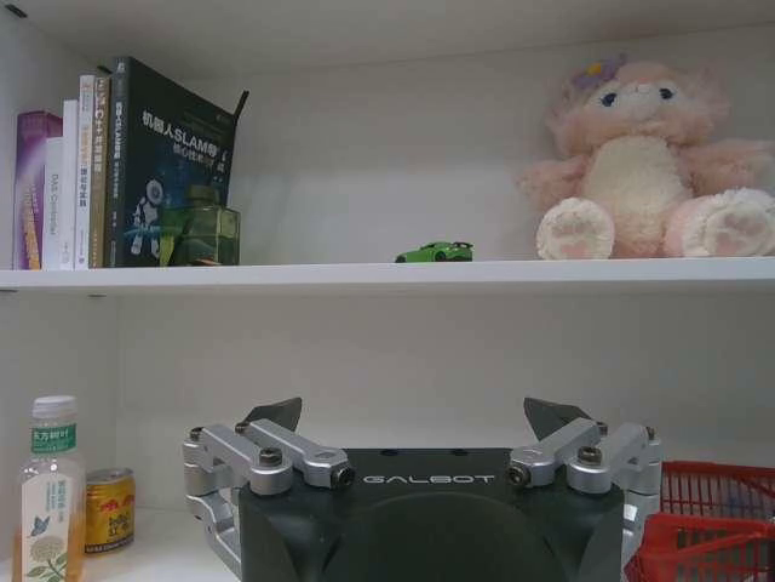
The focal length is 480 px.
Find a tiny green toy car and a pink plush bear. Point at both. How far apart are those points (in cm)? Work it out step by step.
Tiny green toy car: pixel (440, 251), depth ≈ 45.1 cm
Pink plush bear: pixel (638, 187), depth ≈ 48.5 cm
Difference in the image plane ≈ 21.9 cm
Depth difference = 48.5 − 45.1 = 3.4 cm
Distance = √(difference in the image plane² + depth difference²) = √(21.9² + 3.4²) = 22.2 cm
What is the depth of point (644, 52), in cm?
61.9
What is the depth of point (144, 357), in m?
0.741
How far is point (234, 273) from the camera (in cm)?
45.9
